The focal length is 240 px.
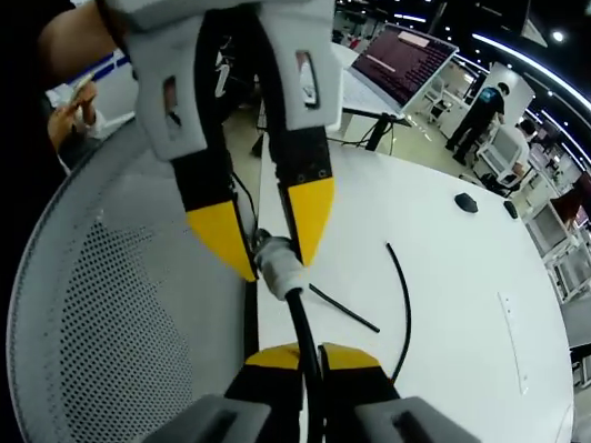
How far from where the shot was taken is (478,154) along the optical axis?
2.091 metres

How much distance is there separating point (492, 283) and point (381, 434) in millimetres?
609

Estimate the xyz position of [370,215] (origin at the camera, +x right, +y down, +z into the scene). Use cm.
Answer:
(14.9, -1.3, 45.2)

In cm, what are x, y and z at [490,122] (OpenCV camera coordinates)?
(265.4, -148.3, 221.0)

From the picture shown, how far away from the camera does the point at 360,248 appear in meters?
0.394

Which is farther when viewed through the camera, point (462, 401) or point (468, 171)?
point (468, 171)

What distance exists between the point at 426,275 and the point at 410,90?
42.7 centimetres

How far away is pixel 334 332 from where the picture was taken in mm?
290

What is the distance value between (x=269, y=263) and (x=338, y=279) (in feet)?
0.851

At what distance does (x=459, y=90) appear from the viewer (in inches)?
161.39

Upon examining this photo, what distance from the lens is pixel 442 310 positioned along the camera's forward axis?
34.4cm

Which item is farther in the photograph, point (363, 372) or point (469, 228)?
point (469, 228)

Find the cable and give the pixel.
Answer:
(297, 320)

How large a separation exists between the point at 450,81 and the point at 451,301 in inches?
251.52

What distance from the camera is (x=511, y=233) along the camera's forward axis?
1.988ft

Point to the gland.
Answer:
[274,265]

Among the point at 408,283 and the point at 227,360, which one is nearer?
the point at 227,360

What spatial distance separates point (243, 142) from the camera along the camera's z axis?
1.756 m

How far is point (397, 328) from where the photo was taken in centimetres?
30.8
